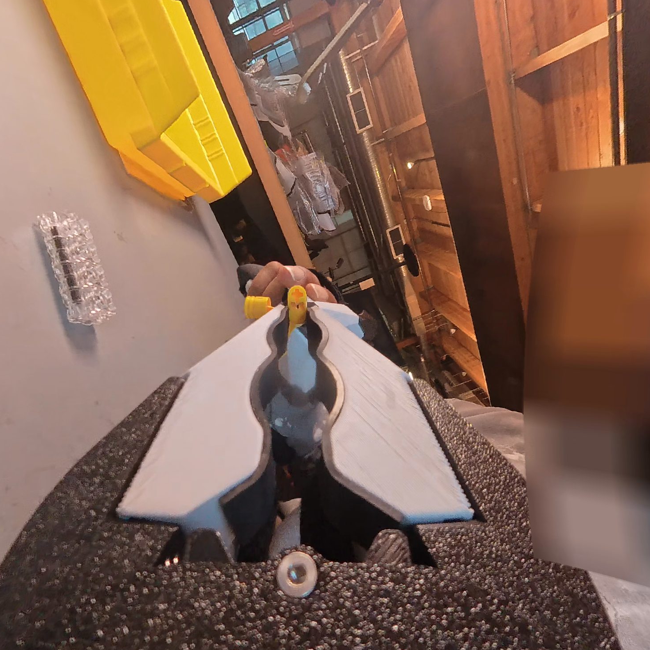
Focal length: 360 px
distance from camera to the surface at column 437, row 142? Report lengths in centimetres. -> 382.8 cm
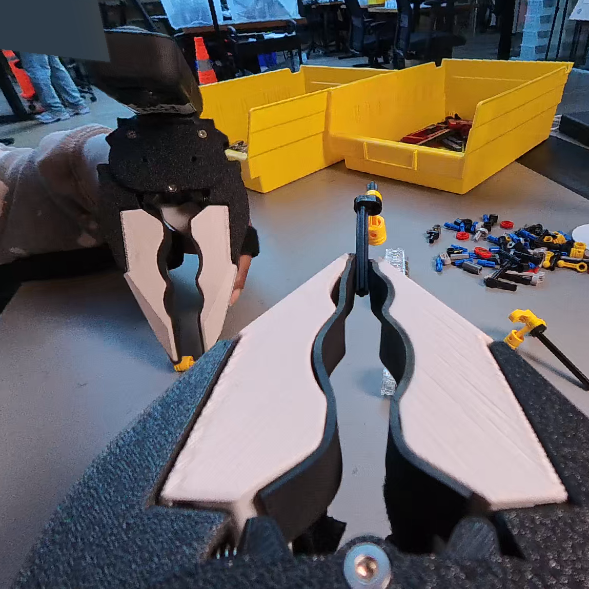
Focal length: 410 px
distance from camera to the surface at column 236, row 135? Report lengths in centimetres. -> 70.6 cm
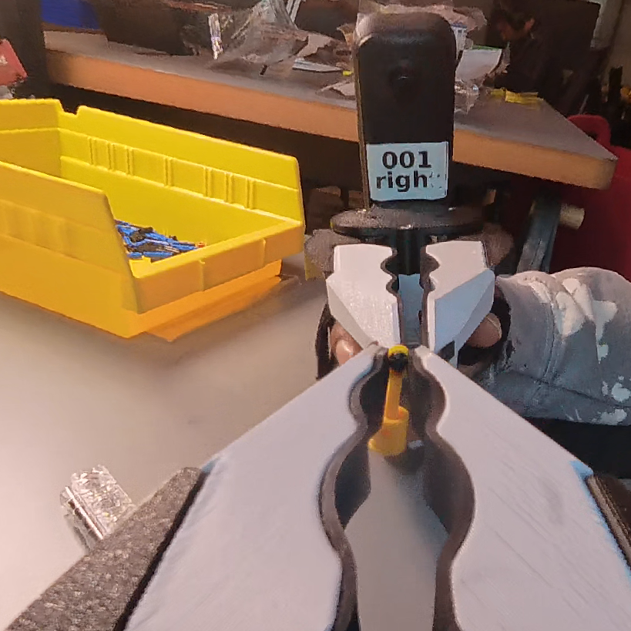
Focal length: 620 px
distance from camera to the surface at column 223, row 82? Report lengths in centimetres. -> 72.2 cm
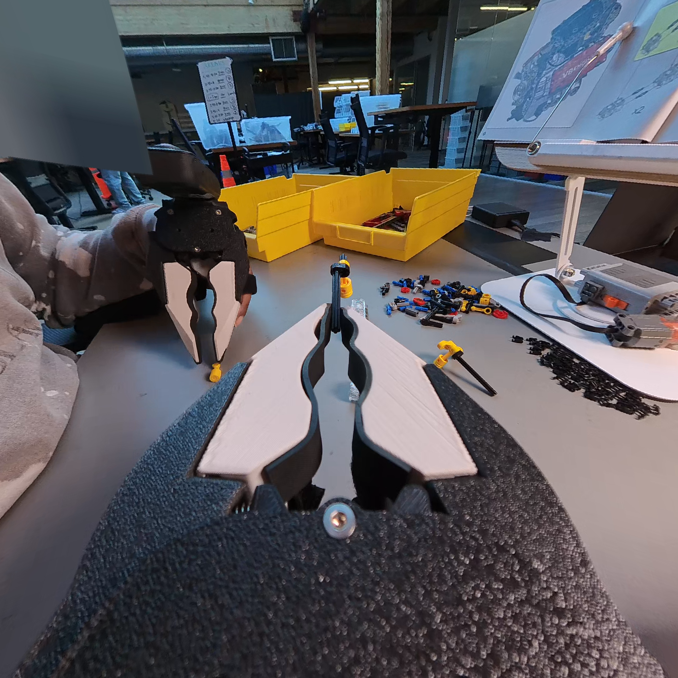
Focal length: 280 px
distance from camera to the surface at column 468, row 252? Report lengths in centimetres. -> 50.2 cm
